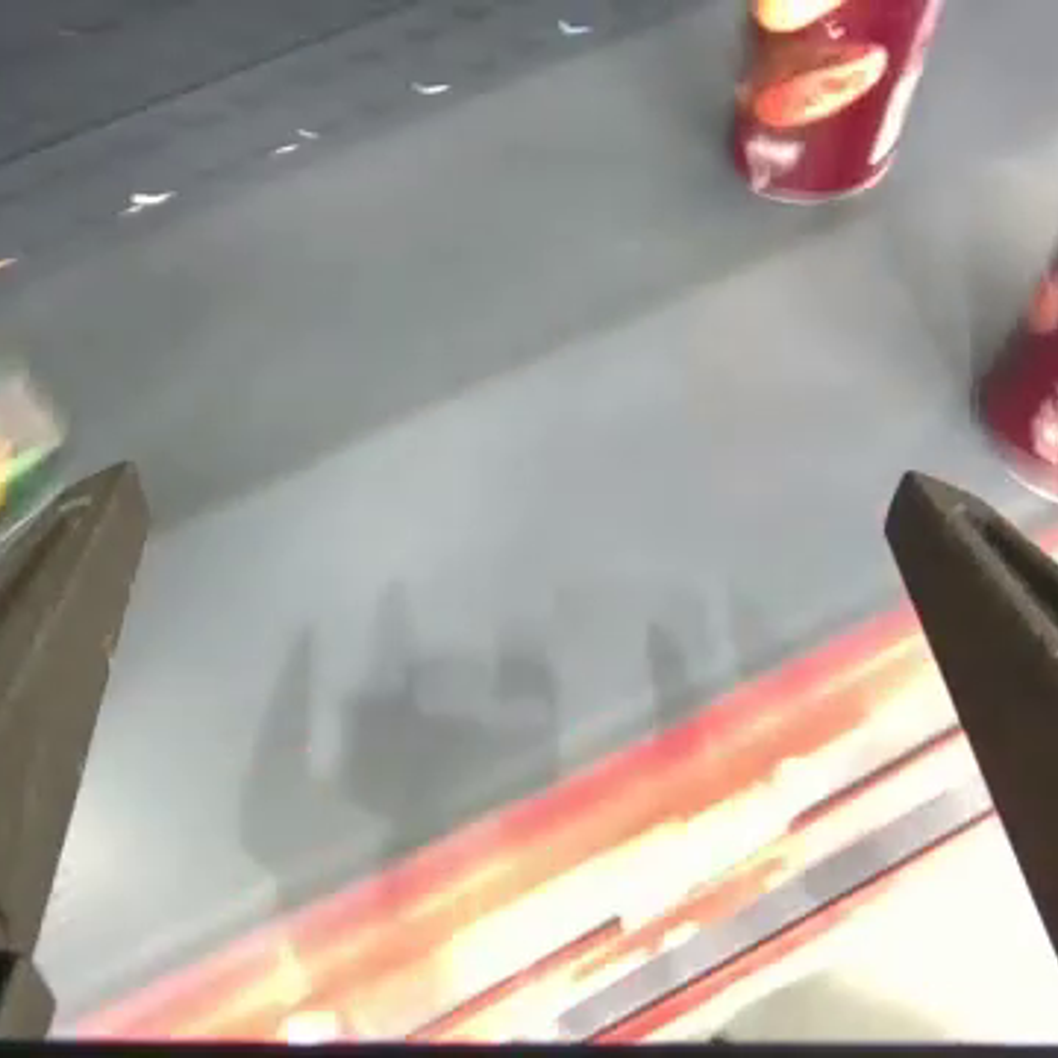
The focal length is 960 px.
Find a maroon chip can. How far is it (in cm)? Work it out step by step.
Pixel: (836, 48)
Edge pixels: (739, 101), (909, 101)
Span in pixels = 909 − 739 = 170 px
Actual span ≈ 6.0 cm
Depth = focal length × actual span ÷ span in pixels = 960 × 6.0 ÷ 170 = 33.9 cm
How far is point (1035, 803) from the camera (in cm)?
9.9
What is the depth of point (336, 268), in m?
0.399
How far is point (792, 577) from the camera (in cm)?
29.9
